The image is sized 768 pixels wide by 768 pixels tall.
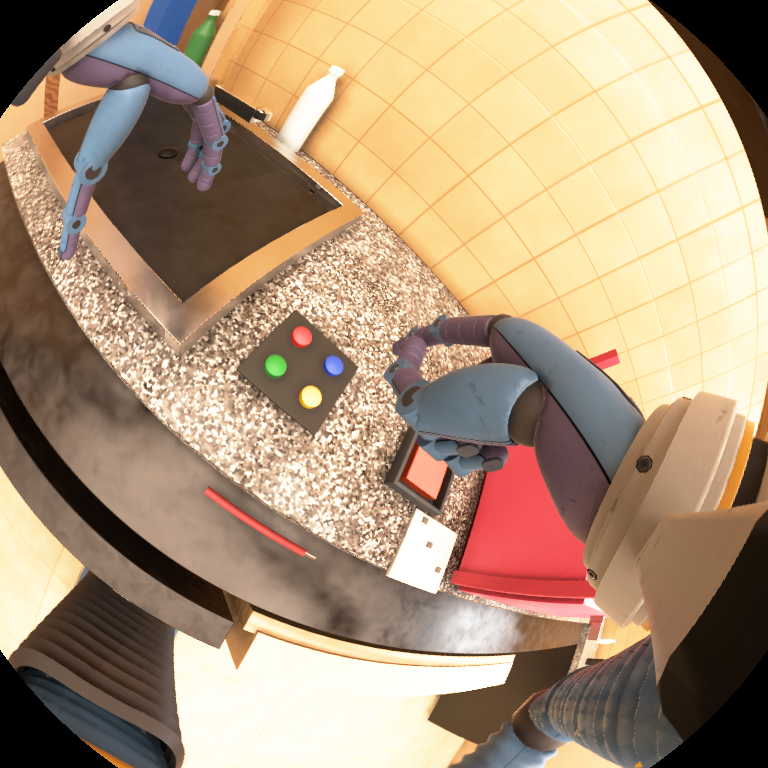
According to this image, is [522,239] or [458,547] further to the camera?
[522,239]

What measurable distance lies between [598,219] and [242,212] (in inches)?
27.53

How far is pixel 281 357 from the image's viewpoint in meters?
0.337

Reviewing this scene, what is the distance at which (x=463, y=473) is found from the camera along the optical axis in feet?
0.457

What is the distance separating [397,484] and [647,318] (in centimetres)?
72.6

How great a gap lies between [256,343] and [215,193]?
30.2 centimetres

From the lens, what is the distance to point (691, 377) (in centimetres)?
48.1

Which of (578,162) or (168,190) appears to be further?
(578,162)

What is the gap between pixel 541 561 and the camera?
12.47 inches

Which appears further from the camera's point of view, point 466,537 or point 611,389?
point 466,537

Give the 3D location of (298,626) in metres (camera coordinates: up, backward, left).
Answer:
(-0.397, -0.325, 0.140)

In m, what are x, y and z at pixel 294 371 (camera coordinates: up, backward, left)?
(0.016, -0.355, 0.117)

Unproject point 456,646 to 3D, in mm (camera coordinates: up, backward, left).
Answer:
(-598, -428, -165)

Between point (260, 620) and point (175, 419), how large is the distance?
0.323m

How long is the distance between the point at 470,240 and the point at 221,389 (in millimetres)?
596

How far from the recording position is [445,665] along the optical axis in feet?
1.419

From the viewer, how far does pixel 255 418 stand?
319 mm

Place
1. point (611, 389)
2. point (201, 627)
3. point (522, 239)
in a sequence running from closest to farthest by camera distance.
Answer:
point (611, 389), point (201, 627), point (522, 239)

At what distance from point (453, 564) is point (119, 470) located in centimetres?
54.9

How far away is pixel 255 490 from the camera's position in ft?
0.955

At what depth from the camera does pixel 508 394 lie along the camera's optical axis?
81 mm

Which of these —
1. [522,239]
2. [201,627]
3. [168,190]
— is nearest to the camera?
[201,627]

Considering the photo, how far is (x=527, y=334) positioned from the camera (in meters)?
0.097
